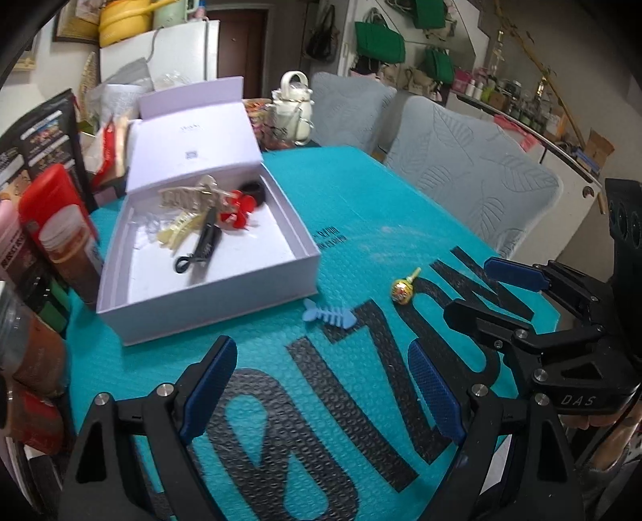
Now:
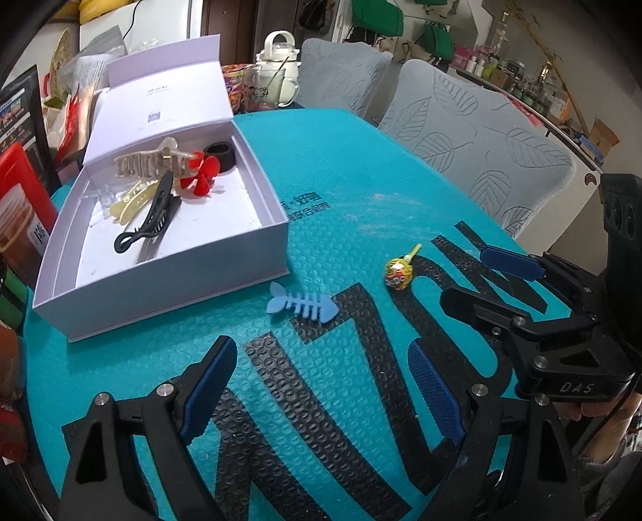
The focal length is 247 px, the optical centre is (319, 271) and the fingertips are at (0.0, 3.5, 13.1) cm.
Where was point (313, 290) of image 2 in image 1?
[336, 305]
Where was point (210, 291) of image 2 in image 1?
[255, 306]
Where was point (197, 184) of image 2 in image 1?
[237, 219]
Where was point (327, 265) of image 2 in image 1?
[346, 285]
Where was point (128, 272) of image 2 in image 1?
[184, 291]
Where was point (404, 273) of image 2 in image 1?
[406, 290]
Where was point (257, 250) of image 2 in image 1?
[293, 276]
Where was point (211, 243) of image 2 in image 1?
[256, 270]
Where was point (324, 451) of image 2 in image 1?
[347, 425]
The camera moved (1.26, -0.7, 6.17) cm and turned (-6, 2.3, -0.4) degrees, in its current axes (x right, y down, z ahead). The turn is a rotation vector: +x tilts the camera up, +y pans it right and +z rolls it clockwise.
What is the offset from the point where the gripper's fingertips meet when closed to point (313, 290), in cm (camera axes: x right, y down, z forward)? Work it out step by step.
Same point in image 1: (336, 305)
Lens distortion: small
With the camera's turn undone = (336, 305) rotated by (6, -2.3, 0.4) degrees = (326, 279)
Parallax in x = 326 - 313 = 13 px
Pixels from centre = 326 - 319 = 7 px
Depth = (focal length · move right - pixels from centre · move ahead) / parallax = (247 · 1.26 - 7 · 6.17) / 13 = (311.22 - 43.19) / 13 = 268.03 / 13 = 20.6 cm
Right of the camera = (x - centre x) · depth / focal length = (313 - 319) · 20.6 / 247 = -0.5 cm
Down from the camera = (y - centre y) · depth / focal length = (290 - 271) · 20.6 / 247 = 1.6 cm
Offset = (right, down, depth) - fingertips = (-0.5, 1.6, 20.6) - (0.0, 3.5, 13.1) = (-0.5, -1.9, 7.5) cm
Would closing now pinch that exact spot? no
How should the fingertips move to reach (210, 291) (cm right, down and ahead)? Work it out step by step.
Same point in image 1: (255, 306)
Lens distortion: too large to triangulate
Depth ≈ 17.6 cm
Right of the camera ≈ -8.3 cm
Down from the camera ≈ 1.6 cm
Offset = (right, down, depth) - fingertips = (-8.3, 1.6, 17.6) - (0.0, 3.5, 13.1) = (-8.3, -1.9, 4.5) cm
Would closing now pinch that exact spot? no
